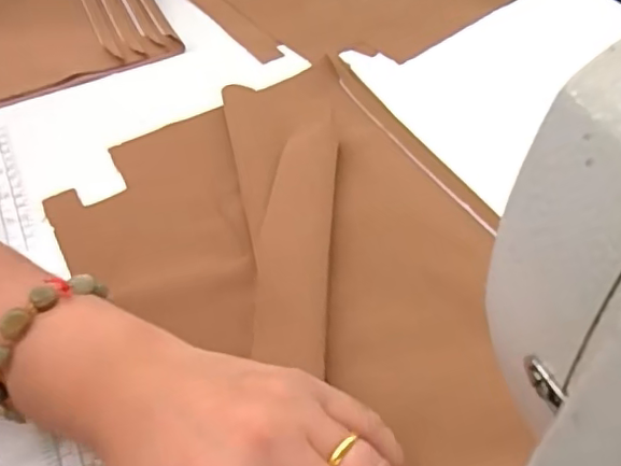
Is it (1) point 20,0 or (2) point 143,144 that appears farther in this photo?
(1) point 20,0

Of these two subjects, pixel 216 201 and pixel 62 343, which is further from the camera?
pixel 216 201

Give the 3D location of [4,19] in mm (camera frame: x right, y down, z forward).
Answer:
(-255, -180, 542)

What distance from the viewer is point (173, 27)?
537mm

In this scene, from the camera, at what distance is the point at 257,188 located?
39.3 cm

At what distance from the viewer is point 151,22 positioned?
0.528m

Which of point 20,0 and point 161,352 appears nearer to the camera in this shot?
point 161,352

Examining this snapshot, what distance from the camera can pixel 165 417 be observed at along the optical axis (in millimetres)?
249

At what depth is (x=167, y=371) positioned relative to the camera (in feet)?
0.893

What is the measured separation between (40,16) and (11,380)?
1.223 ft

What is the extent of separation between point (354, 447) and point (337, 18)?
1.253 ft

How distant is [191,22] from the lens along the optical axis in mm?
537

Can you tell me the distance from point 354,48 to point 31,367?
1.126 ft

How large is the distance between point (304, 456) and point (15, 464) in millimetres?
151

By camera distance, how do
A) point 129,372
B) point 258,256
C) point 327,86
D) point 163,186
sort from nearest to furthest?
point 129,372, point 258,256, point 163,186, point 327,86

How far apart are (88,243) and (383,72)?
0.252m

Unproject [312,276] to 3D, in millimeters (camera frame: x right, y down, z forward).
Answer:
(2, 23, 355)

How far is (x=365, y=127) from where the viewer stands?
0.432 metres

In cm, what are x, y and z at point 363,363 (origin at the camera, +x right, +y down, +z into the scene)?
(2.7, 6.5, 32.0)

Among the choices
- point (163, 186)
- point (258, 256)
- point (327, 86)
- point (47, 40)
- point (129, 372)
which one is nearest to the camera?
point (129, 372)

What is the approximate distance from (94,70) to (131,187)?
142 mm

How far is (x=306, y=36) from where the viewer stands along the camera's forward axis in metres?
0.515

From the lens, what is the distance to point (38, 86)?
0.496 metres
